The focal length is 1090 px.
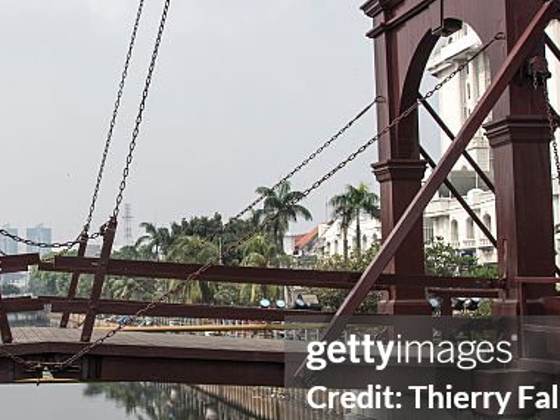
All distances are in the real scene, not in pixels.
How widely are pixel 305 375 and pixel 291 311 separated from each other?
926mm

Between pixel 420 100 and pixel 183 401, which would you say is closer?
pixel 420 100

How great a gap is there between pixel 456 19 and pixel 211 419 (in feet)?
112

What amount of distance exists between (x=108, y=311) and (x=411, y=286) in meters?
3.64

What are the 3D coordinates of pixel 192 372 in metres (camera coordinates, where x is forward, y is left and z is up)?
(12.02, 0.97, -1.79)

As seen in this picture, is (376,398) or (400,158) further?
(400,158)

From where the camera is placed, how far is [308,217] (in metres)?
60.6

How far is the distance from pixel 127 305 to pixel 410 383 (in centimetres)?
337

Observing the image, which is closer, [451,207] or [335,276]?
[335,276]

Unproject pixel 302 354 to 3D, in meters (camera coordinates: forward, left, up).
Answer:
(11.94, -0.23, -1.56)

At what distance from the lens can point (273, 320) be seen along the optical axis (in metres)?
12.8

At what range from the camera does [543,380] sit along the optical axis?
11.4 meters

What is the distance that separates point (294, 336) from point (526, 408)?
2736mm

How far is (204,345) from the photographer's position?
42.2ft

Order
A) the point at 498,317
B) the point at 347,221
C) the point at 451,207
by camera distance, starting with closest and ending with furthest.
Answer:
the point at 498,317 → the point at 347,221 → the point at 451,207

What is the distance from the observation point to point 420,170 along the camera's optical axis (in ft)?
50.4

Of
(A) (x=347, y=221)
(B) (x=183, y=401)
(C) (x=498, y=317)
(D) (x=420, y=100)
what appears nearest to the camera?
(C) (x=498, y=317)

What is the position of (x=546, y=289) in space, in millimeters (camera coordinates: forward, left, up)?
(11999, -2770, -839)

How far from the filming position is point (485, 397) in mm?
11831

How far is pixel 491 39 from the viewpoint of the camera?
40.6 feet

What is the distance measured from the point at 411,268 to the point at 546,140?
385cm

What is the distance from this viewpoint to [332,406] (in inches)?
527

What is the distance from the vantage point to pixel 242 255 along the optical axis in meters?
51.8
